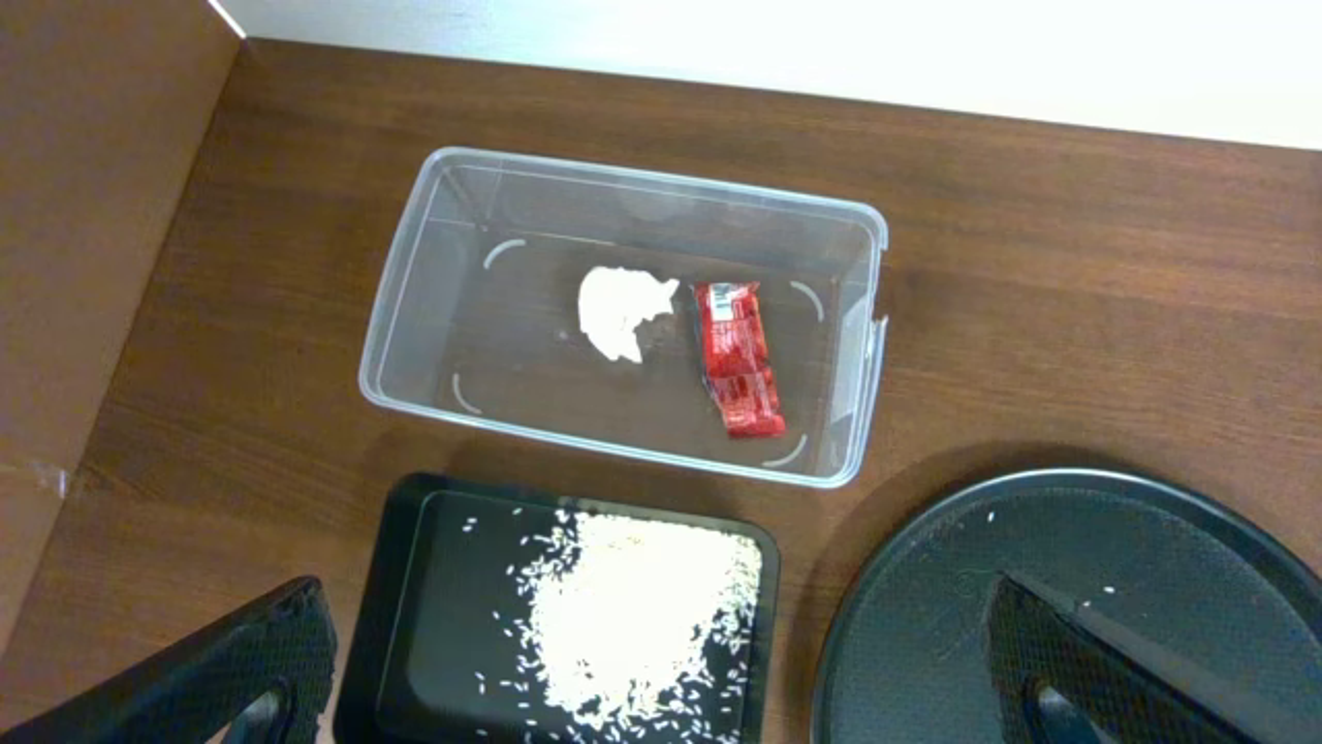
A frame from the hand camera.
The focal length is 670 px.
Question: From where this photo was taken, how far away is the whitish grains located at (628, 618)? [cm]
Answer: 47 centimeters.

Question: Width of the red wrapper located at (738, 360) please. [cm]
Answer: 5 centimeters.

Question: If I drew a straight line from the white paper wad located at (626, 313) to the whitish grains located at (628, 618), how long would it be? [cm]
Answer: 22 centimeters.

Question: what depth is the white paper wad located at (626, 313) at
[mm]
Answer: 504 millimeters.

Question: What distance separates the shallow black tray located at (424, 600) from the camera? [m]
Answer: 0.48 meters.

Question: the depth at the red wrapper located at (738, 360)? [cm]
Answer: 50 centimeters.

